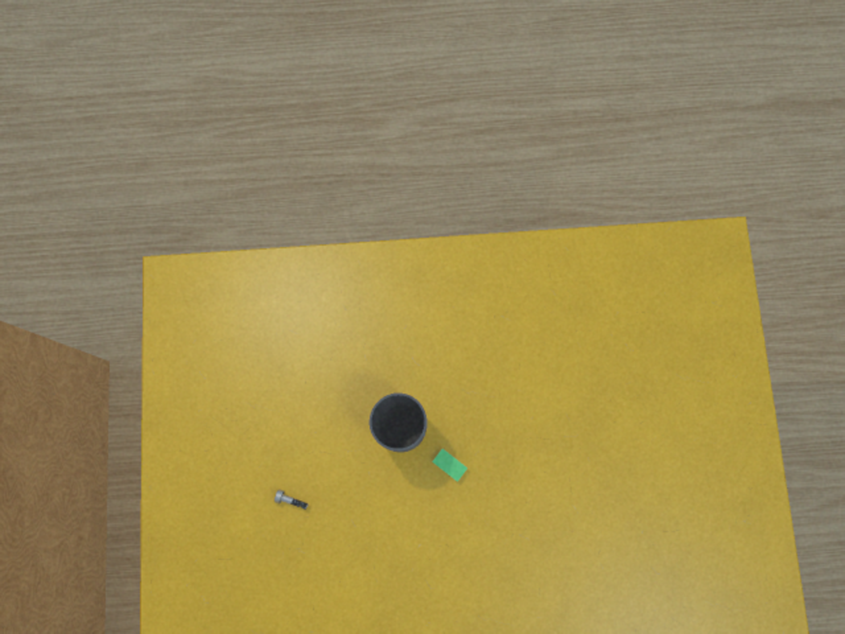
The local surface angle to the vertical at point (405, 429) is 90°.
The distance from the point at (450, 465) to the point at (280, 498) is 19 centimetres.
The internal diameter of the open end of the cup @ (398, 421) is 5 centimetres.
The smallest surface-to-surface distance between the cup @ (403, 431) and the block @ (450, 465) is 2 centimetres.
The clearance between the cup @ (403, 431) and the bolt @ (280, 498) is 10 centimetres.
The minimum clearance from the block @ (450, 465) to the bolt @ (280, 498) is 14 centimetres.
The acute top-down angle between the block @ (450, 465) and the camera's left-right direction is 38°.
